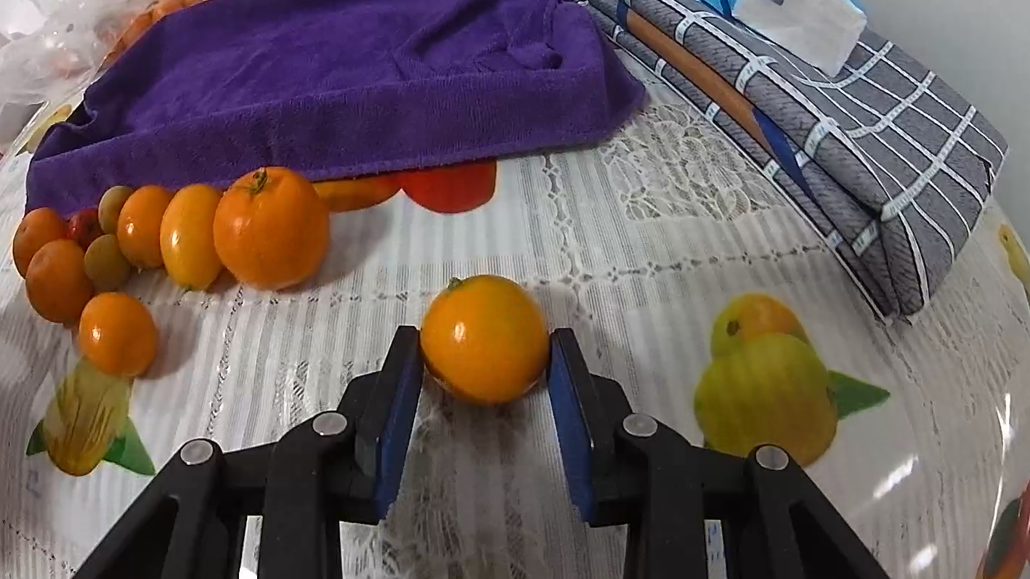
Operator: Quick one: depth of the grey checked cloth? Tell me briefly.
Robot: Estimated at 12.8 cm.
Operator: distance from camera to the small orange seen at (481, 334)? Tell me briefly.
Robot: Approximately 10.1 cm.
Operator: Set the gripper width for the small orange seen at (481, 334): how wide is it? Tell me briefly.
Robot: Something like 3.2 cm.
Operator: For this image, determine the depth of the purple towel. Tell me briefly.
Robot: Depth: 23.1 cm.
